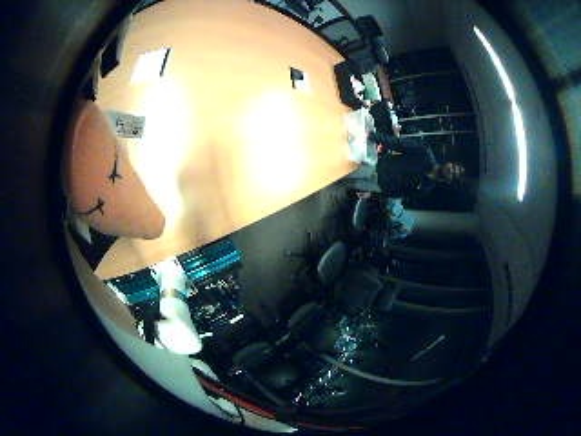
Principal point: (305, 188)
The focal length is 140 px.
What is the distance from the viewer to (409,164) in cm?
103.0

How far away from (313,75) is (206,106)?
76.3cm

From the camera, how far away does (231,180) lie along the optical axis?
462mm

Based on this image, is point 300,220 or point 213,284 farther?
point 300,220

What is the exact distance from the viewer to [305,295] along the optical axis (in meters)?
1.853

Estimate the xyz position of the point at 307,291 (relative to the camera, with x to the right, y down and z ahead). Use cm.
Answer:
(0.1, 172.9, 187.6)

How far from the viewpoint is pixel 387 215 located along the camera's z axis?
1940 millimetres

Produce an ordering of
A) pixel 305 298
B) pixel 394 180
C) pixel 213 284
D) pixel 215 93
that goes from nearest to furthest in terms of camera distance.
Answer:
1. pixel 215 93
2. pixel 213 284
3. pixel 394 180
4. pixel 305 298

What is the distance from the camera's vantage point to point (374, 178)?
1.311m

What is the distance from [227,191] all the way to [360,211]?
188.6 cm

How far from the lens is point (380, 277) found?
225.1 centimetres

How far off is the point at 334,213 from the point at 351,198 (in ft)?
2.151

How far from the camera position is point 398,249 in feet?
9.509

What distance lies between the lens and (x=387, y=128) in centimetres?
130.1

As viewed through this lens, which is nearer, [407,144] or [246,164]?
[246,164]

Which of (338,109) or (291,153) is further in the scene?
(338,109)

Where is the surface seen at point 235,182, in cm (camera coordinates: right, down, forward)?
(-27.2, -1.4, 47.2)

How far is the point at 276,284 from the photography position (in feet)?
4.832

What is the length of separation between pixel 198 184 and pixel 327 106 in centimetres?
94.0

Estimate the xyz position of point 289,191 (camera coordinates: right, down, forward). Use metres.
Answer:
(-0.089, 0.027, 0.666)

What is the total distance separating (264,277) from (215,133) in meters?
1.575

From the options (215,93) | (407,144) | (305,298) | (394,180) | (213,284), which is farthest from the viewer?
(305,298)

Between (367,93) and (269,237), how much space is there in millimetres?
1747
